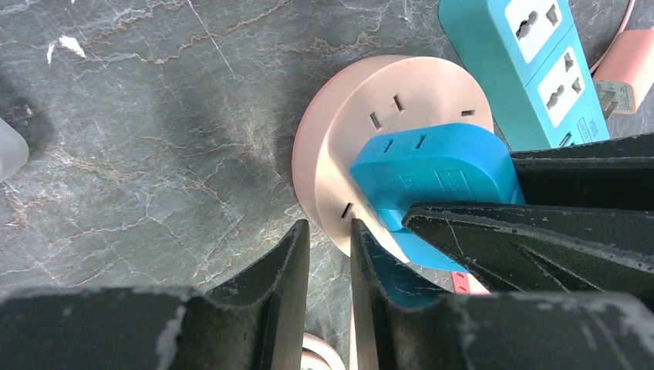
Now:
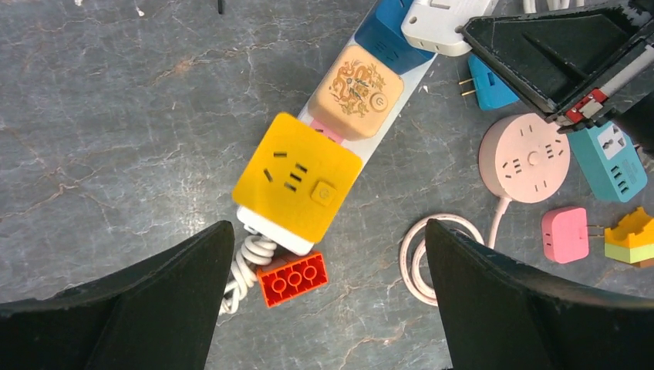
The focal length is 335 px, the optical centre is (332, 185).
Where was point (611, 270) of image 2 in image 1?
hidden
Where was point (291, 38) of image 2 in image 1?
out of view
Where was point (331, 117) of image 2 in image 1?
out of view
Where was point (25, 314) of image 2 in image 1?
on the gripper
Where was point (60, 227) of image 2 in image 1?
out of view
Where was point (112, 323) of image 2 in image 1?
on the gripper
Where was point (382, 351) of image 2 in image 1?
out of view
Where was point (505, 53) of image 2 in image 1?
moved
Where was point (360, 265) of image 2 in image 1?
out of view
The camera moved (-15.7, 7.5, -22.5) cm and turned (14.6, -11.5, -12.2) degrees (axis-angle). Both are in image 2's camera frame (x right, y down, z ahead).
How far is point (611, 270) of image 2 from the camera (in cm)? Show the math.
Same point in image 1: hidden, so can't triangulate
Depth ≈ 44.7 cm
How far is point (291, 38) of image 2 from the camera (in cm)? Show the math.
Same point in image 1: out of view, so can't triangulate
Depth ≈ 32.6 cm
